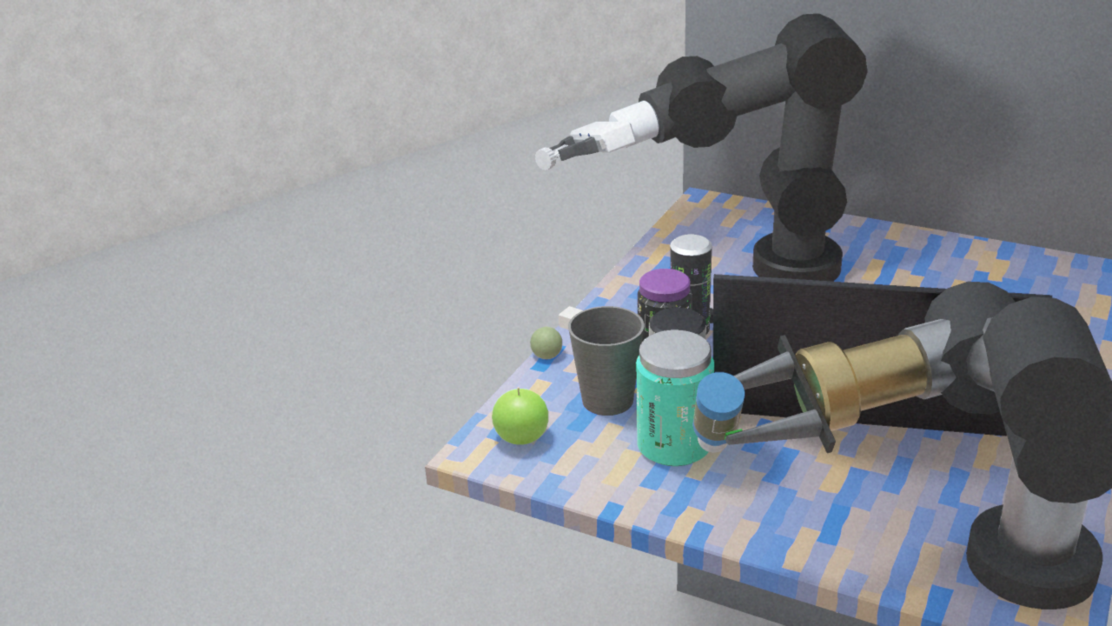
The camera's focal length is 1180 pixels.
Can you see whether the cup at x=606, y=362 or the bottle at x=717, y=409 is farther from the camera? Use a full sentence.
From the camera's viewpoint, the farther of the cup at x=606, y=362 and the bottle at x=717, y=409 is the cup.
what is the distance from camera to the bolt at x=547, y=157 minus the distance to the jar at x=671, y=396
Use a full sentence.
The bolt at x=547, y=157 sits deeper in the scene than the jar at x=671, y=396, by 0.29 metres.
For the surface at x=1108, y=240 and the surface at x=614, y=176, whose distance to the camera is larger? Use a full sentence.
Between the surface at x=1108, y=240 and the surface at x=614, y=176, the more distant from the lens is the surface at x=614, y=176.
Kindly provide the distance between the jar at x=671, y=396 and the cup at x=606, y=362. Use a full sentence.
The direct distance between the jar at x=671, y=396 and the cup at x=606, y=362 works out to 0.12 metres.
